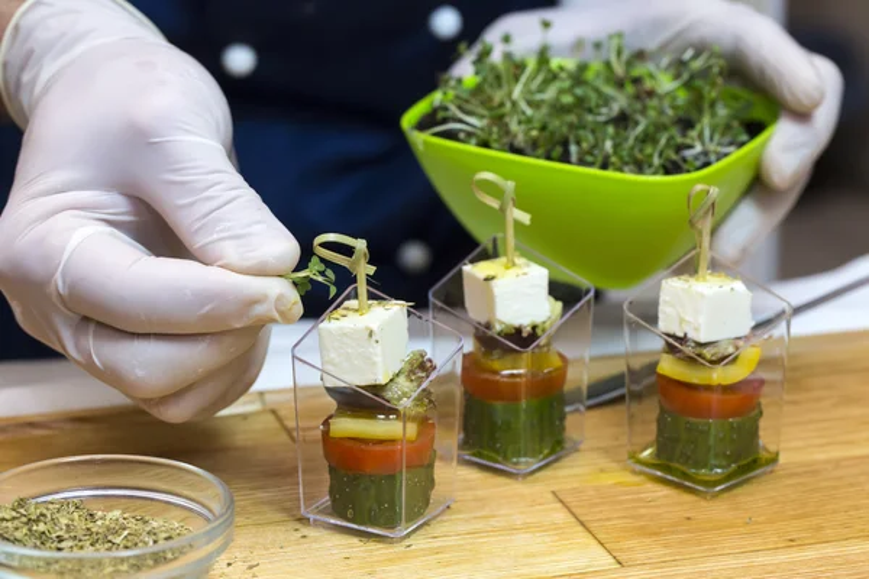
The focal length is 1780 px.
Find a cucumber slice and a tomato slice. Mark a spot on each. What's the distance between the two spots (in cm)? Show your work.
Cucumber slice: at (381, 495), depth: about 55.6 cm
Tomato slice: at (378, 452), depth: about 55.0 cm
Difference across the image: about 1.4 cm
Depth difference = 55.6 - 55.0 = 0.6 cm
Straight-line distance = sqrt(difference across the image^2 + depth difference^2) = sqrt(1.4^2 + 0.6^2) = 1.5 cm
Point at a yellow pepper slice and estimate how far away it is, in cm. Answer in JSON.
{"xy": [711, 372], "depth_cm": 58.3}
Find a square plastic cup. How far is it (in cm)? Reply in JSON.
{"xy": [383, 462], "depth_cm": 55.1}
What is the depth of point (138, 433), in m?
0.633
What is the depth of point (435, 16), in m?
0.746
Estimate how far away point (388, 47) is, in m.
0.754
